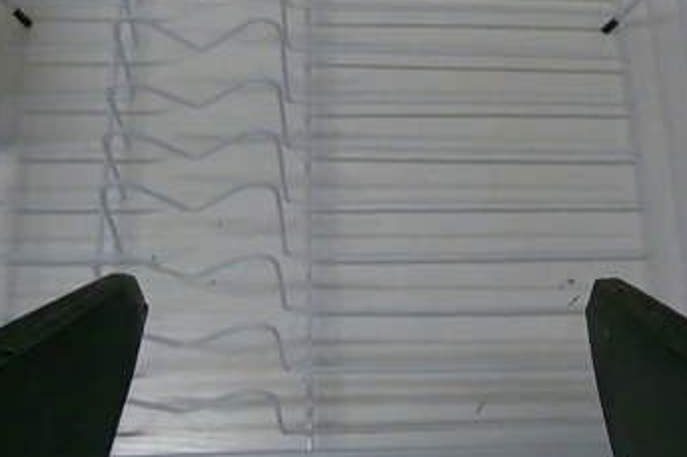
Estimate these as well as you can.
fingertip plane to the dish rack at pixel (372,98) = 26.5 cm
